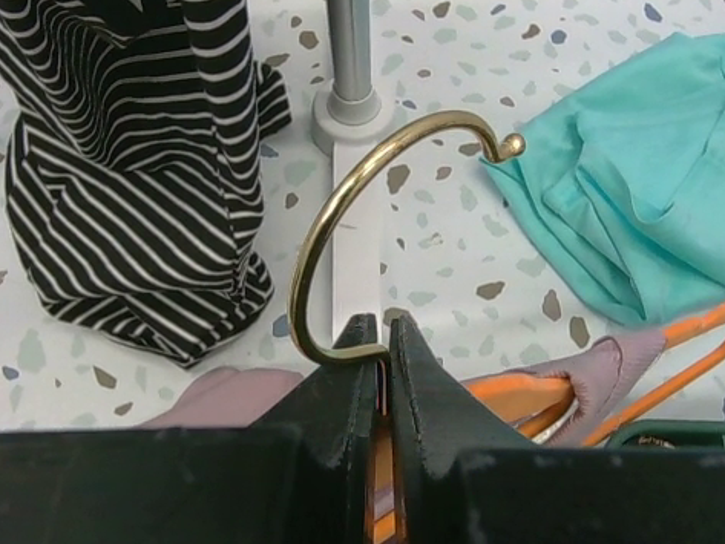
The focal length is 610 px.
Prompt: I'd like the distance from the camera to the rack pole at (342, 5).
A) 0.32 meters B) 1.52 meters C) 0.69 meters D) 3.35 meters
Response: A)

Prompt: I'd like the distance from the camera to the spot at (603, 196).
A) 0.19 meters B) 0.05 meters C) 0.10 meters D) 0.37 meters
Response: D)

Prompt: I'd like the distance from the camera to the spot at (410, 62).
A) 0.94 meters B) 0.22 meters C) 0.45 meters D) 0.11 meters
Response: C)

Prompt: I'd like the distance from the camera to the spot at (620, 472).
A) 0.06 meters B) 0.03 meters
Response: B)

